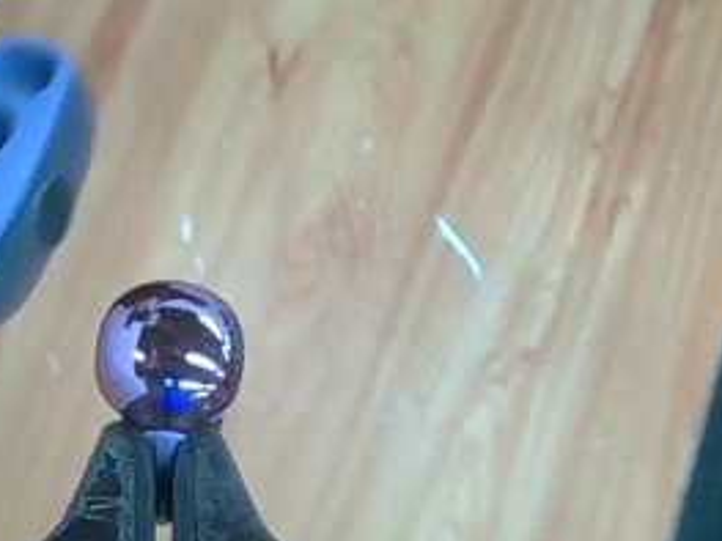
1. How much distance separates the camera from the spot at column 451, row 259, in centimetres?
46.6
2. Can you tell how much farther the camera is from the spot at column 188, row 185 than from the spot at column 124, row 427, in centimetres?
30.6
3. Compute the norm of the vector from the spot at column 514, row 479 to the spot at column 138, row 23. Give it in centimetres.
22.3
4. From the viewpoint of this shot, is the spot at column 138, row 23 under 30 cm away? True or false?
False
5. Find the distance between the spot at column 352, row 144 and the camera. Give it in centimetres.
46.6
6. Check whether the distance from the camera to the spot at column 514, row 479 is below 70 cm. True or false?
True
7. Estimate, in the real 3D scene, the distance from the spot at column 352, row 144 to the spot at column 86, row 105. Give it in centimetres.
22.1
8. How far away from the viewer does the spot at column 86, row 105 sit, in centimetres?
25.3
